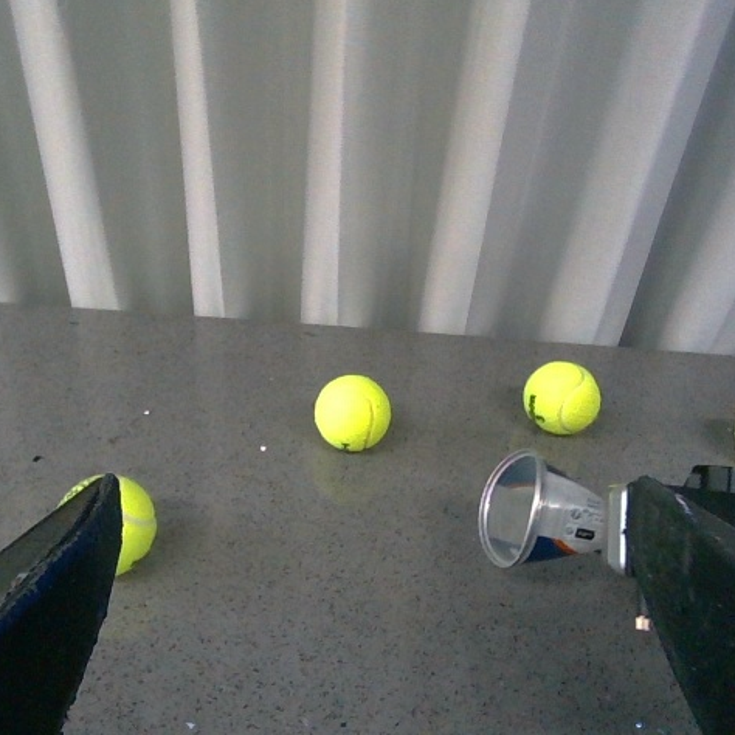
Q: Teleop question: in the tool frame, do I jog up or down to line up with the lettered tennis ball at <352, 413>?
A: Go down.
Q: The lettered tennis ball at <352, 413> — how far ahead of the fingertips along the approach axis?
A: Around 36.3 cm to go.
